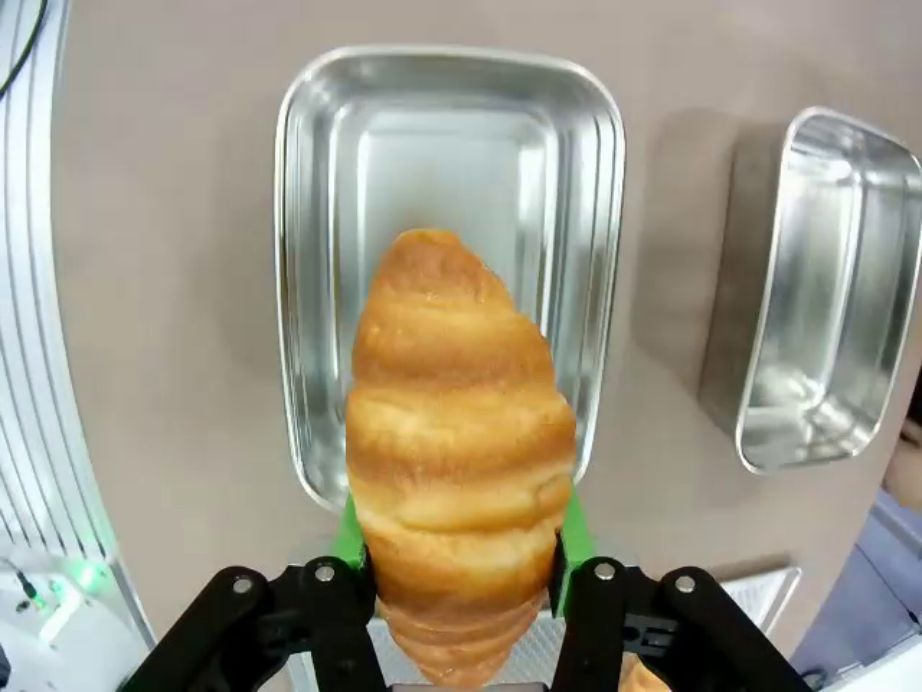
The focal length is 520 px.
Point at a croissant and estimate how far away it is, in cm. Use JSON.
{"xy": [463, 428], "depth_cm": 10.4}
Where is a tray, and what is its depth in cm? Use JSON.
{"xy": [814, 306], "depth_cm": 27.6}
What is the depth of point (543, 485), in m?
0.110
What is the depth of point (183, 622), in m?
0.081
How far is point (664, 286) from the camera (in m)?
0.260
